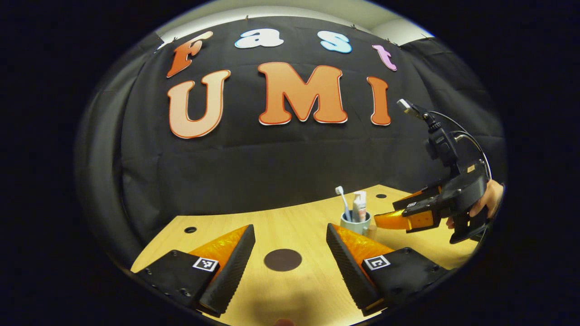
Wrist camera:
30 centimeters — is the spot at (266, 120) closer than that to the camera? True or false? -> False.
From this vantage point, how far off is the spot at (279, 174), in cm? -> 61.7 centimeters.
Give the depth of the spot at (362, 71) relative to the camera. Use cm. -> 55.5 centimeters.
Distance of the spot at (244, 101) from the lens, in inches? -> 19.6 inches.
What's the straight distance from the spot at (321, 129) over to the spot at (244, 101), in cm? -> 35.3 centimeters.
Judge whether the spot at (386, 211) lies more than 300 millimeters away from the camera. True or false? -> True.
